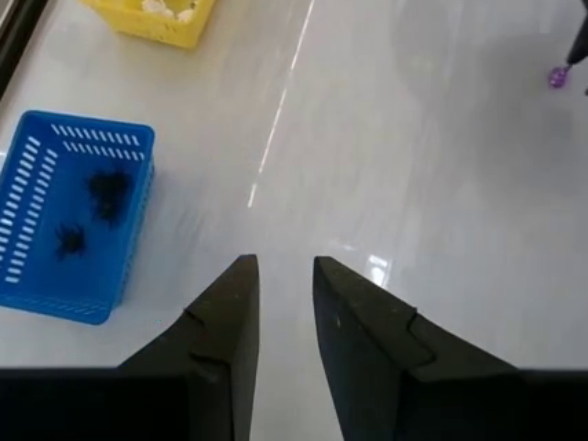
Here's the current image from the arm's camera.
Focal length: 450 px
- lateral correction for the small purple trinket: right: 0.271 metres
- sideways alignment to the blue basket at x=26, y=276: left: 0.195 metres
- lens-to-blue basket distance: 0.373 metres
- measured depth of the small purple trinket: 0.398 metres
